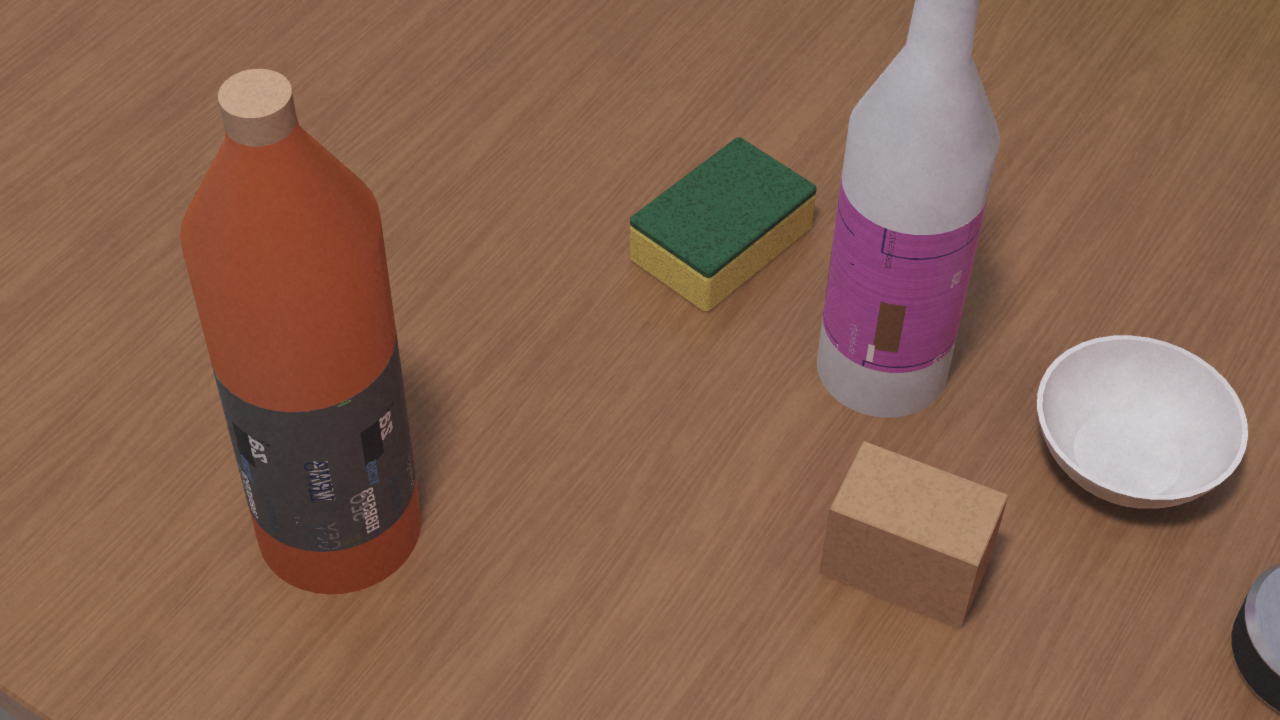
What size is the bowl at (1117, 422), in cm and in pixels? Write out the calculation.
True size ≈ 11.0 cm
Opposite edges: (1040, 422), (1246, 422)
Size in the image = 1246 - 1040 = 206 px
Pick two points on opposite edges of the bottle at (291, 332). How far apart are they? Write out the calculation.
True size ≈ 8.5 cm
Opposite edges: (209, 353), (392, 308)
Size in the image = √((392 - 209)² + (353 - 308)²) = 188 px
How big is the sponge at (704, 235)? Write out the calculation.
True size ≈ 10.6 cm
Opposite edges: (655, 276), (787, 168)
Size in the image = √((787 - 655)² + (276 - 168)²) = 171 px
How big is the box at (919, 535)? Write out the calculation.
True size ≈ 8.3 cm
Opposite edges: (833, 502), (988, 563)
Size in the image = √((988 - 833)² + (563 - 502)²) = 167 px
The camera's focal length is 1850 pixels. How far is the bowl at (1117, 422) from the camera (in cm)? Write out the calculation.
Distance from the camera = focal length · true size / size in the image = 1850 · 11.0 / 206 = 98.8 cm
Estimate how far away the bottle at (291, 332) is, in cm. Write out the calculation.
Distance from the camera = focal length · true size / size in the image = 1850 · 8.5 / 188 = 83.6 cm
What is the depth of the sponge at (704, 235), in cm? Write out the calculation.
Distance from the camera = focal length · true size / size in the image = 1850 · 10.6 / 171 = 114.7 cm
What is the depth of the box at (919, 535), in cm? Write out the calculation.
Distance from the camera = focal length · true size / size in the image = 1850 · 8.3 / 167 = 91.9 cm
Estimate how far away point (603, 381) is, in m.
1.065
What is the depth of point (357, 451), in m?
0.888
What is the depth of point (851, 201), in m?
0.948
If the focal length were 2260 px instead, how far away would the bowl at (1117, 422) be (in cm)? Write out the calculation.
Distance from the camera = focal length · true size / size in the image = 2260 · 11.0 / 206 = 120.7 cm
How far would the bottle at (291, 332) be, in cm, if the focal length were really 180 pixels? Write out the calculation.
Distance from the camera = focal length · true size / size in the image = 180 · 8.5 / 188 = 8.1 cm
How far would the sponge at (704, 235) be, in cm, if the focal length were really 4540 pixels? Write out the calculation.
Distance from the camera = focal length · true size / size in the image = 4540 · 10.6 / 171 = 281.4 cm
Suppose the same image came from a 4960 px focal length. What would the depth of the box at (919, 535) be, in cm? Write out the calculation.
Distance from the camera = focal length · true size / size in the image = 4960 · 8.3 / 167 = 246.5 cm
